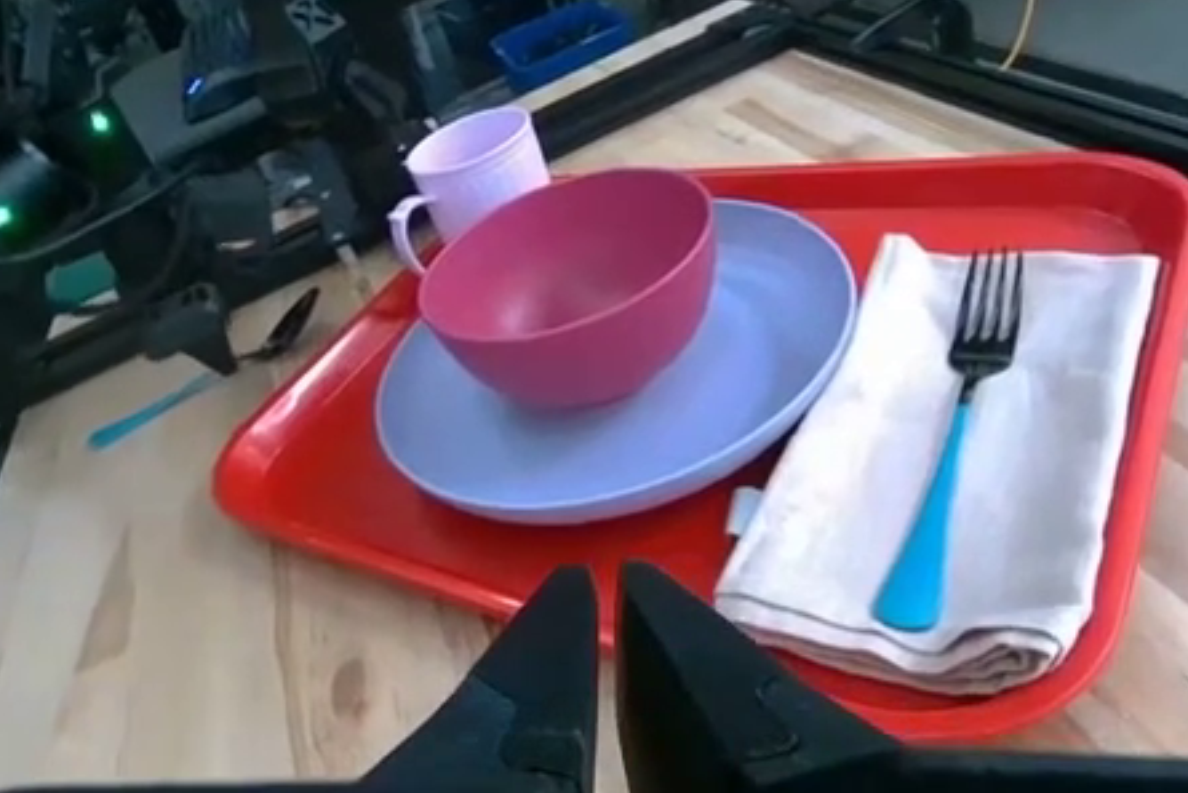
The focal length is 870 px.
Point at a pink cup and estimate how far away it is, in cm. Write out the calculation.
Location: (479, 164)
Opposite edges: (389, 229), (533, 127)
Apparent size = sqrt((533 - 389)**2 + (229 - 127)**2) = 176 px
Actual size ~ 11.1 cm
Distance = focal length * actual size / apparent size = 870 * 11.1 / 176 = 54.9 cm
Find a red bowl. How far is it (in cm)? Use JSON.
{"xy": [561, 297], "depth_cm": 48.6}
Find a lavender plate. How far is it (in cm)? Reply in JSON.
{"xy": [519, 463], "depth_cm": 43.2}
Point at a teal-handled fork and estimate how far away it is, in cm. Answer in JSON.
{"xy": [989, 313], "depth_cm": 39.3}
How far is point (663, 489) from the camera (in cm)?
35.5
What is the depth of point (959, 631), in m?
0.283
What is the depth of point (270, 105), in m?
0.661
